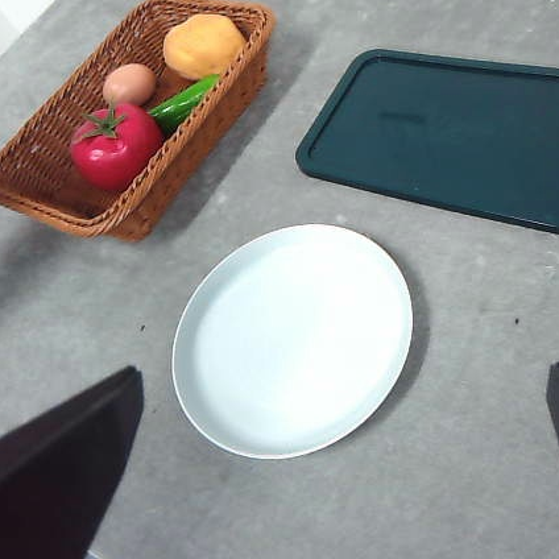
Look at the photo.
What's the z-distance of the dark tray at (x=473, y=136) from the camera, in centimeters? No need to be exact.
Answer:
51 cm
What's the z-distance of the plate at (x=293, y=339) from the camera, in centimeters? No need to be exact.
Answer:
45 cm
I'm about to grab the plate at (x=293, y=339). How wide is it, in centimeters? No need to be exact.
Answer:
19 cm
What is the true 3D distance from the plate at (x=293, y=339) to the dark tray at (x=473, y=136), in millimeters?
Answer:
231 mm
